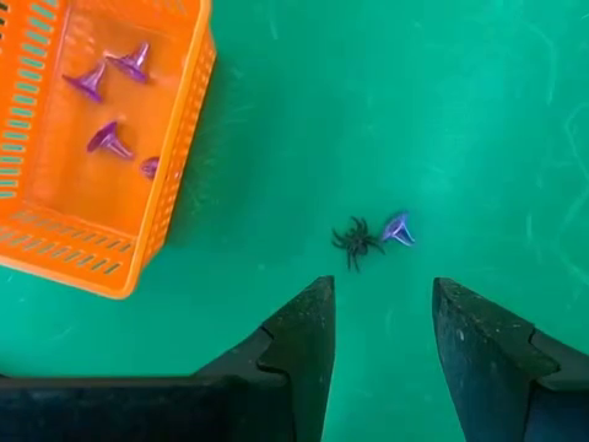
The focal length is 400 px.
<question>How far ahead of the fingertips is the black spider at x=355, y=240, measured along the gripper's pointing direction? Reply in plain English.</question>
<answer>Close to 13 centimeters.</answer>
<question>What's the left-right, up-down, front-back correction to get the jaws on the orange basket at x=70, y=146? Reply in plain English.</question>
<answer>Move 18 centimeters left, 2 centimeters up and 14 centimeters forward.</answer>
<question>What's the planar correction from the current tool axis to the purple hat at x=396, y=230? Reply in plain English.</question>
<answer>The alignment correction needed for the purple hat at x=396, y=230 in the gripper's own frame is 2 centimeters right and 3 centimeters down.</answer>
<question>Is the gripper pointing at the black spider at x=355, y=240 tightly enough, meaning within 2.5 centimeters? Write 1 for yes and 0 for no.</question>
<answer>0</answer>
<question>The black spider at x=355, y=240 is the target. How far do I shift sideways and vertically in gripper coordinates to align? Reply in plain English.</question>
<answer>The in-plane displacement from the gripper axis to the black spider at x=355, y=240 amounts to 1 centimeter left and 4 centimeters down.</answer>
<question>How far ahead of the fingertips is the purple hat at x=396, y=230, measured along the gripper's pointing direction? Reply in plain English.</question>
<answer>13 centimeters ahead.</answer>
